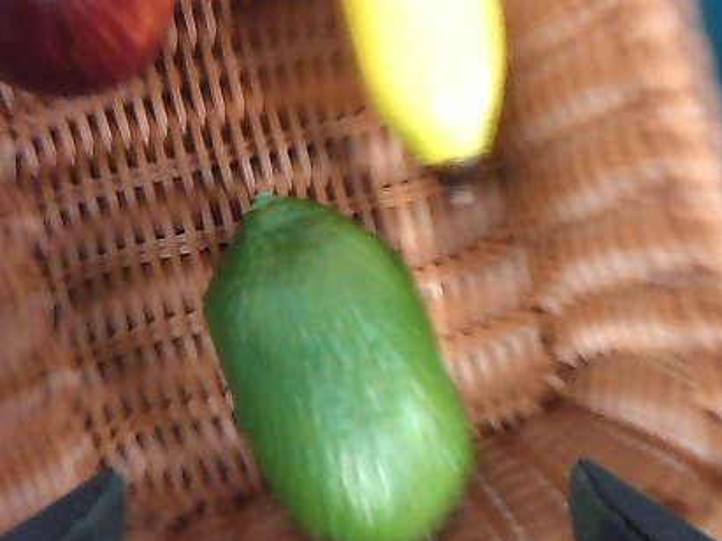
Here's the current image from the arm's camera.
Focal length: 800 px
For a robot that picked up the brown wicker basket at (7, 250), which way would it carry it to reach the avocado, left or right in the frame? right
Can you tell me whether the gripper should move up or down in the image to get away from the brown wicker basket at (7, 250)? down
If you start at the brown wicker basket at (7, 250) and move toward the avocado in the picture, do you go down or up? down
